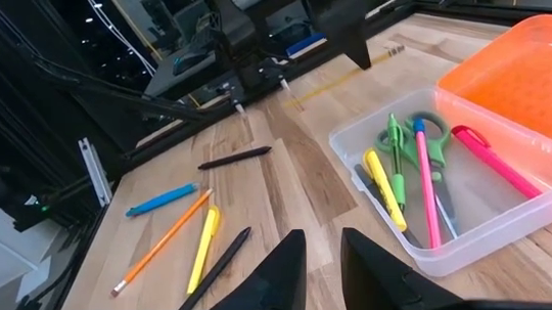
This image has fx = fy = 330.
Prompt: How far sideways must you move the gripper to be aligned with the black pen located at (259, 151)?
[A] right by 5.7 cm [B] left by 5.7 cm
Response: B

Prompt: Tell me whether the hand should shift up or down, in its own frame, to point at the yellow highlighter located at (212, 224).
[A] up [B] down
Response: B

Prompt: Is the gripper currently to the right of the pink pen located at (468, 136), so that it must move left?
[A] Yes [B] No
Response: B

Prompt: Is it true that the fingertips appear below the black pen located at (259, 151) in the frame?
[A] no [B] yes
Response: B

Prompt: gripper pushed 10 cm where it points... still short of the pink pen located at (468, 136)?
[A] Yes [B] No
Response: A

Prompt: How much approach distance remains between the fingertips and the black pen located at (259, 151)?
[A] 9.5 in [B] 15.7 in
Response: B

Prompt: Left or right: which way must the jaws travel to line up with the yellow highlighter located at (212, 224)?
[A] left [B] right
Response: A

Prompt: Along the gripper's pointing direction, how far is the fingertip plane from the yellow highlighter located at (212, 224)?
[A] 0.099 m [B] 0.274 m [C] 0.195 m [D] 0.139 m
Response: B

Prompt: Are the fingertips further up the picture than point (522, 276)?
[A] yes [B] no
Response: A

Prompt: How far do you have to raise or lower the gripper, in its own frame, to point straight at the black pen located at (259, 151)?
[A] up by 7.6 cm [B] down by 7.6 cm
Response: B

